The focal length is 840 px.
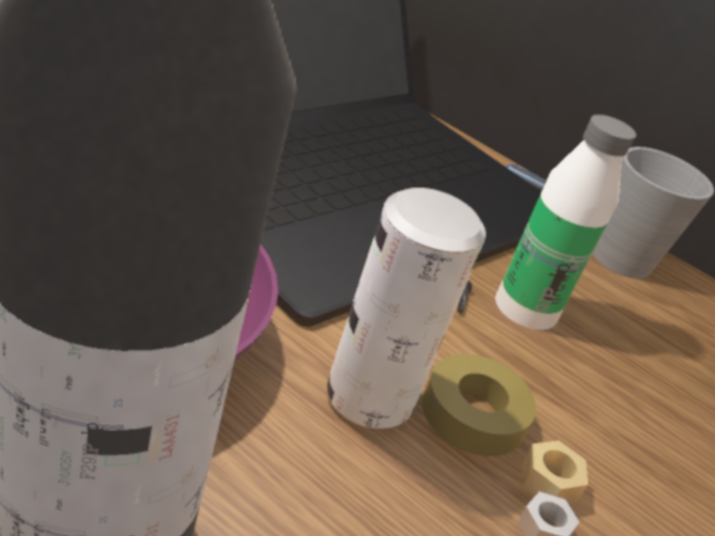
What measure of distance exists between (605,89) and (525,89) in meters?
0.097

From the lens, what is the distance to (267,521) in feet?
1.339

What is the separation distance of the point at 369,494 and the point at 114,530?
160 millimetres

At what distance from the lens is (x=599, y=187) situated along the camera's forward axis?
1.741ft

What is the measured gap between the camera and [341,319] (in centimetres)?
54.7

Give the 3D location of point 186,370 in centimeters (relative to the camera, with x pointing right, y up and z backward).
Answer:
(-5.6, -3.4, -27.6)

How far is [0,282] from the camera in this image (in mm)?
256

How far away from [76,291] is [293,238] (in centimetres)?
34.6

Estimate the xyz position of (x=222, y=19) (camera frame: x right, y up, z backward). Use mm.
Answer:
(-35, 64, -218)

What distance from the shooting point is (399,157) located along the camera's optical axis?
0.727 meters

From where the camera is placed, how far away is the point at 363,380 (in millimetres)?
453

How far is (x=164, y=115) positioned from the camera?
0.704 feet

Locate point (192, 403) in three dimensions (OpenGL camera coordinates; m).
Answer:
(-0.056, -0.047, -0.290)

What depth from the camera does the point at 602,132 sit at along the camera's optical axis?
518mm

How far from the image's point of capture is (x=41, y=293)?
24.8cm
